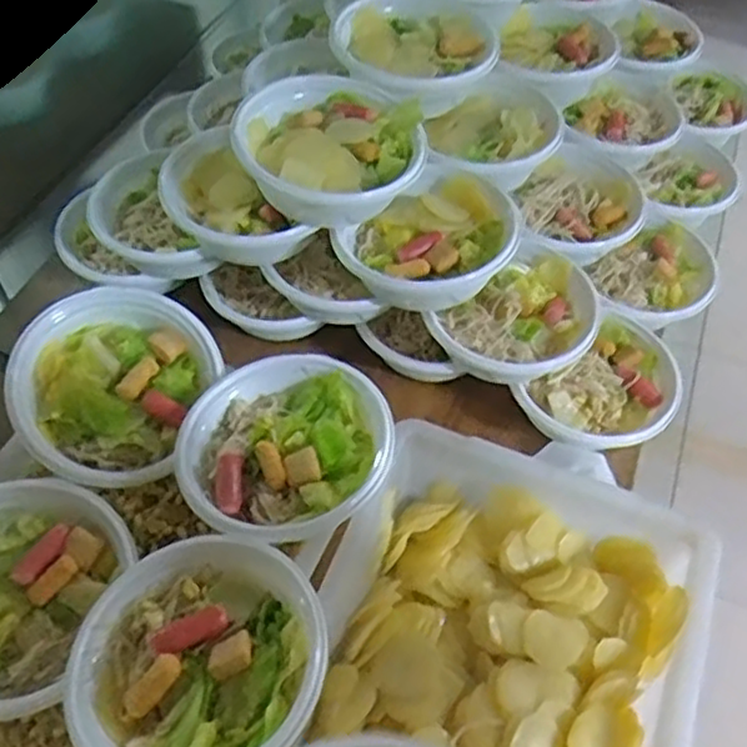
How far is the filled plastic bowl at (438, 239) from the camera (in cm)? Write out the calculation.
Edges: (369, 291), (508, 195)
Actual size ≈ 15.6 cm
Size in pixels = sqrt((508 - 369)^2 + (291 - 195)^2) = 169 px
Focal length ≈ 770 px
Distance from the camera = focal length * actual size / size in pixels = 770 * 15.6 / 169 = 71.1 cm
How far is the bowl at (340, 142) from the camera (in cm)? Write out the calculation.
Edges: (232, 148), (426, 148)
Actual size ≈ 17.5 cm
Size in pixels = 426 - 232 = 194 px
Distance from the camera = focal length * actual size / size in pixels = 770 * 17.5 / 194 = 69.5 cm
